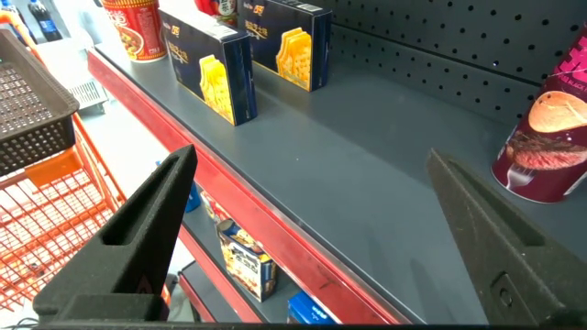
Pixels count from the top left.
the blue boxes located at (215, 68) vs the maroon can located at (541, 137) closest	The maroon can.
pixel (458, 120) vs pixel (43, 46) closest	Pixel (458, 120).
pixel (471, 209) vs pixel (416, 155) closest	Pixel (471, 209).
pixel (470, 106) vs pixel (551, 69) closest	Pixel (551, 69).
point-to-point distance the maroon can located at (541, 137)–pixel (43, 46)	2.08 m.
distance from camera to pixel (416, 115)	0.40 m.
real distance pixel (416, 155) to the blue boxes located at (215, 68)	0.25 m.
